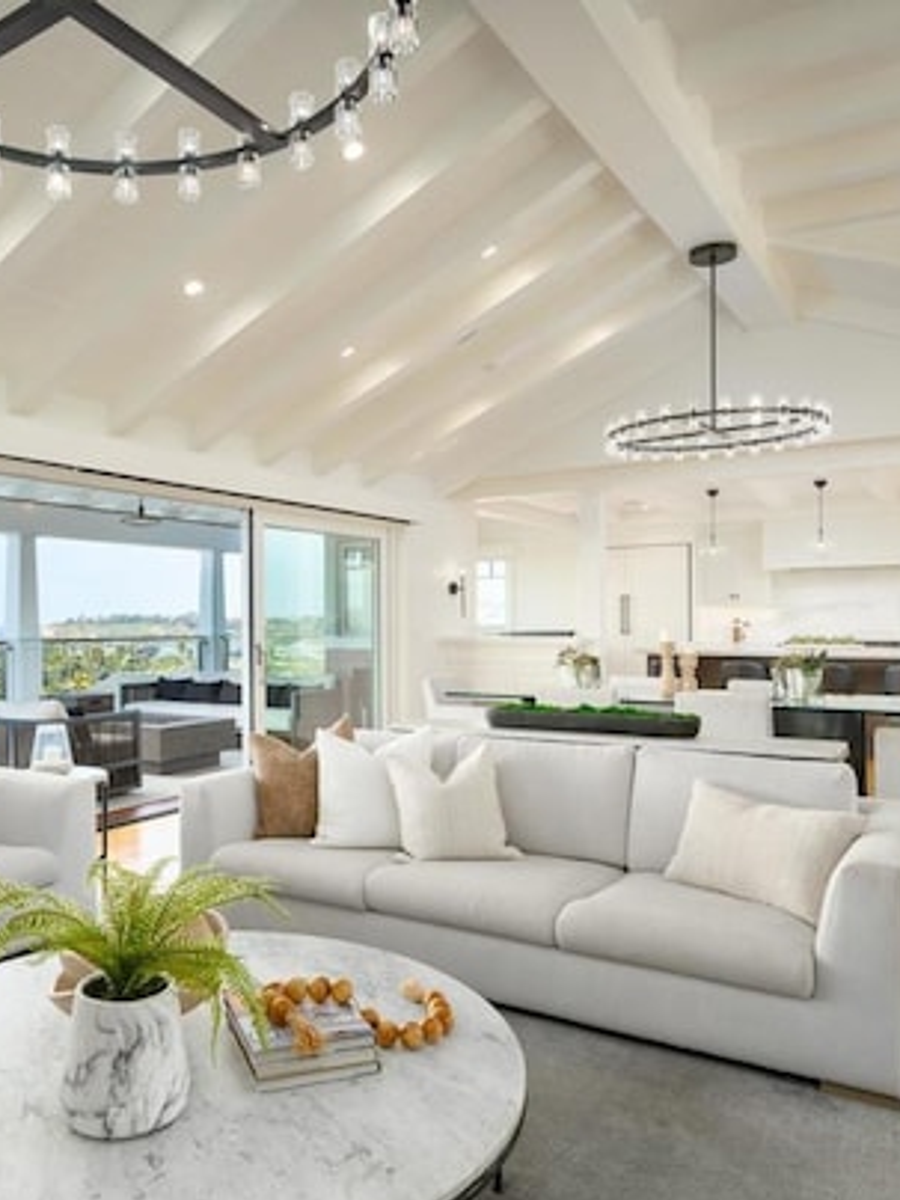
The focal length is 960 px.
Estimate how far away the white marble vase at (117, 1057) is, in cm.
164.6
